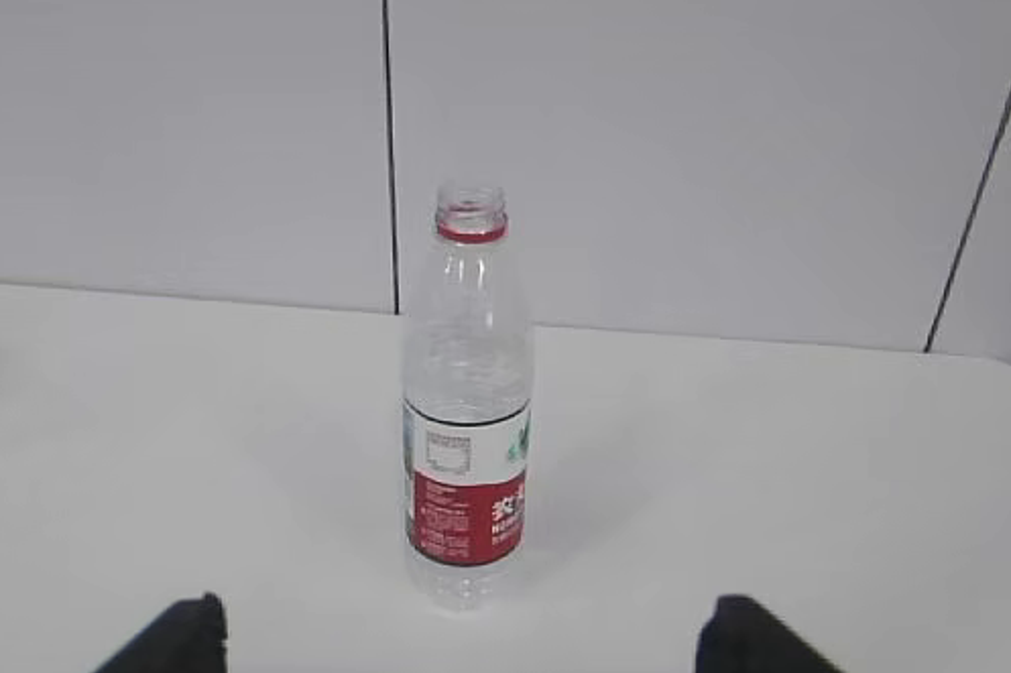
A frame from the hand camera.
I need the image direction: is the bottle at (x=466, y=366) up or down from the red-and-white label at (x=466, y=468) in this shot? up
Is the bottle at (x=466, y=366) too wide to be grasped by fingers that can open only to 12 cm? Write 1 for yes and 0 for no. 0
